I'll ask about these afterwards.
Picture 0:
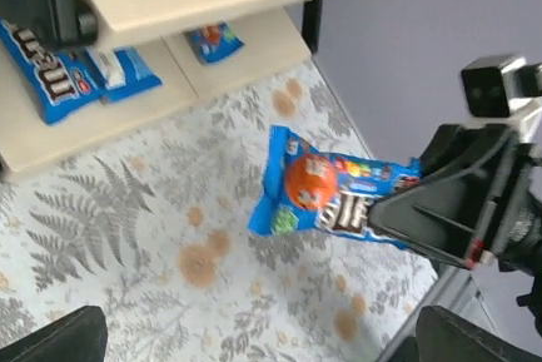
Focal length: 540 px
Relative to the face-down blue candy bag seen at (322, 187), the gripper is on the left.
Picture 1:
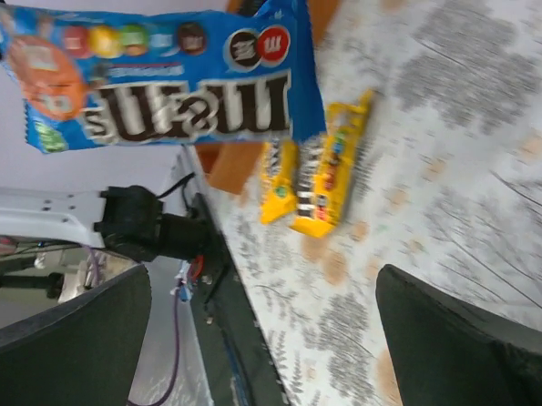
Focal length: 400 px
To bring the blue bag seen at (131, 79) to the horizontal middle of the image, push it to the right.
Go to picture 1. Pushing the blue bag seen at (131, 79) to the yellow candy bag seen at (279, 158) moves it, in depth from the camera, farther
